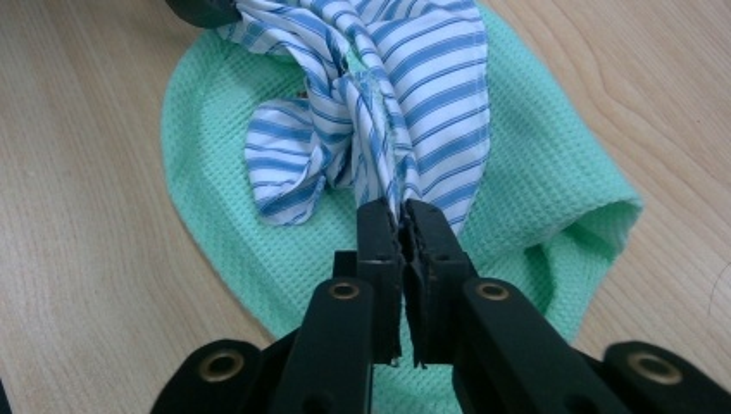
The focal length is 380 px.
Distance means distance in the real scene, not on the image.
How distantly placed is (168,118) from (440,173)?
99 millimetres

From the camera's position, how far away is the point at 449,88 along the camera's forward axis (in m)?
0.120

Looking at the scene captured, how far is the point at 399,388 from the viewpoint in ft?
0.380

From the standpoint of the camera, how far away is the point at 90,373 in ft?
0.370

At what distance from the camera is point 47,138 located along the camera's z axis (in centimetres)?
13.5

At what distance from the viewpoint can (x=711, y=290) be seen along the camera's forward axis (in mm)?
145

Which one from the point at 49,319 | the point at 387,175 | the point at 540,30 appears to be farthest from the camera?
the point at 540,30

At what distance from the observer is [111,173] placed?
0.437ft

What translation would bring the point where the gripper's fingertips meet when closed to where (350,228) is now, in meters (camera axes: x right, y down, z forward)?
(-0.014, 0.001, 0.022)

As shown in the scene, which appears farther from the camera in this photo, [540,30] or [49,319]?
[540,30]

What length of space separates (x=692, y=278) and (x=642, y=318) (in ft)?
0.097

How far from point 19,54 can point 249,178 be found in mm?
103

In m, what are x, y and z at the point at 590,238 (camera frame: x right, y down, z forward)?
(0.084, 0.012, 0.139)

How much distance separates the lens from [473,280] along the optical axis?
7.1cm

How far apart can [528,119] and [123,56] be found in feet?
0.519

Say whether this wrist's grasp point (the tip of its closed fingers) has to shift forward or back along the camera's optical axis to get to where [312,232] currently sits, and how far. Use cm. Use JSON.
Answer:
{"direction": "forward", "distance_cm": 2.0}

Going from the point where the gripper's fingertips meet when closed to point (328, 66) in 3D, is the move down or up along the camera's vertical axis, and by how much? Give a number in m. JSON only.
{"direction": "up", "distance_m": 0.047}

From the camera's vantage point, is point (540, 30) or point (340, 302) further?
point (540, 30)

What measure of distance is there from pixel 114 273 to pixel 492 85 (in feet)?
0.487

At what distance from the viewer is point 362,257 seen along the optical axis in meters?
0.075

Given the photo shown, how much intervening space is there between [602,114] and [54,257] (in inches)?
8.71

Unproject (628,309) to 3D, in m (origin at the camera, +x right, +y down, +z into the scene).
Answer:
(0.098, 0.038, 0.139)

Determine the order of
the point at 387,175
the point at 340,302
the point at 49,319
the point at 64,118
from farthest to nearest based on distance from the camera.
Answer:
1. the point at 64,118
2. the point at 49,319
3. the point at 387,175
4. the point at 340,302

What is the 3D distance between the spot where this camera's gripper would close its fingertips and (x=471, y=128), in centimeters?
4.4

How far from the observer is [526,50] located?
142 mm

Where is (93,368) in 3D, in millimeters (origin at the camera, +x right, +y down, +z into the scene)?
(-82, 49, 113)

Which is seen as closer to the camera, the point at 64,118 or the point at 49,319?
the point at 49,319
